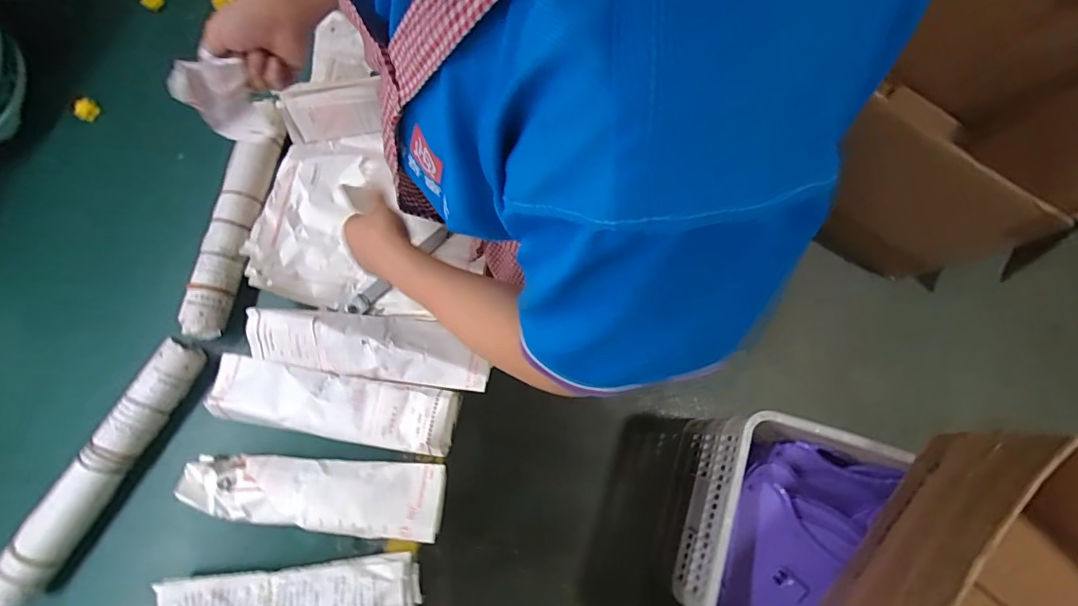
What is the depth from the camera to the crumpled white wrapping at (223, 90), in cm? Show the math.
Edge pixels: (179, 59), (274, 137)
Real span parallel to the image plane ~ 12.0 cm
Span in pixels = sqrt((274 - 179)**2 + (137 - 59)**2) = 123 px
Focal length ~ 490 px
Depth = focal length * real span / span in pixels = 490 * 12.0 / 123 = 47.8 cm
